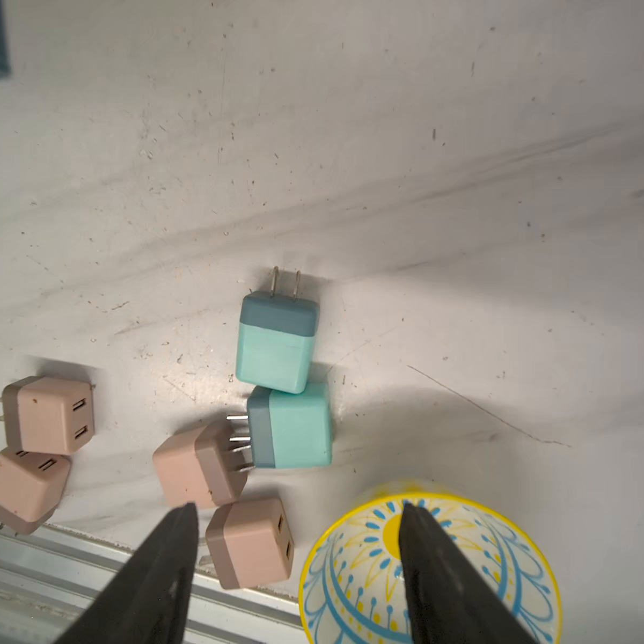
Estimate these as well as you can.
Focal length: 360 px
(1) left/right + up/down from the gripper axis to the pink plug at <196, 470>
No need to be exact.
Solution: Left: 6 cm, down: 8 cm.
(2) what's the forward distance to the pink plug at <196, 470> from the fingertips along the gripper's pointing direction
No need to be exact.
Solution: Around 9 cm.
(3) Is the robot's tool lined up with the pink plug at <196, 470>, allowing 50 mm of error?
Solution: No.
